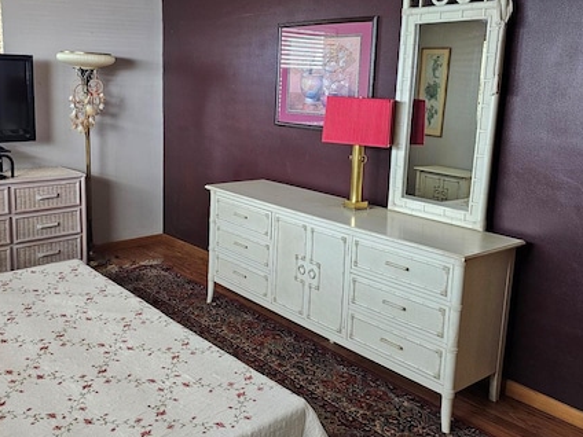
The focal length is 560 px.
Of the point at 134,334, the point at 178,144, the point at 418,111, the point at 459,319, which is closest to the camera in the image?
the point at 134,334

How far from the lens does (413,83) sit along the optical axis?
3.00 meters

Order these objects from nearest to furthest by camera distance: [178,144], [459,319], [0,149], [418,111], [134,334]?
[134,334] < [459,319] < [418,111] < [0,149] < [178,144]

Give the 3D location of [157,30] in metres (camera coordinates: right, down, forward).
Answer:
(-1.18, -1.65, 4.78)

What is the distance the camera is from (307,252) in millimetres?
3062

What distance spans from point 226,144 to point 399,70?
5.75ft

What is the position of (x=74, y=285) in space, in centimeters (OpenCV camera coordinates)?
(-93, 28, 237)

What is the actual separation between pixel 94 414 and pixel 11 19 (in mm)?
3484

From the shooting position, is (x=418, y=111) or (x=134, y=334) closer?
(x=134, y=334)

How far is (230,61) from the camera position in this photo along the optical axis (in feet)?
13.9

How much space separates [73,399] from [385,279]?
156cm

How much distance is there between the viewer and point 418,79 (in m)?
2.98

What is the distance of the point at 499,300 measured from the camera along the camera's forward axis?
8.80 ft

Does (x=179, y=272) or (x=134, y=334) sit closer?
(x=134, y=334)

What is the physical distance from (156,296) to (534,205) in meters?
2.48

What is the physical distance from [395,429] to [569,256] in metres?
1.10

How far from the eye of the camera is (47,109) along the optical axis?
425 cm

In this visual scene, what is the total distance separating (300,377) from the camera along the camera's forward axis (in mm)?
2934

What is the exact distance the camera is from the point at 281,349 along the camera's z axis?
3224 mm

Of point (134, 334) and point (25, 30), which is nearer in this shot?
point (134, 334)

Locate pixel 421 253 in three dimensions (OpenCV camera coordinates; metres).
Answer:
(0.57, 0.15, 2.53)

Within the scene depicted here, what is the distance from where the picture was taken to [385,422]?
2.59 metres

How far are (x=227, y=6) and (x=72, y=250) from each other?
7.21ft
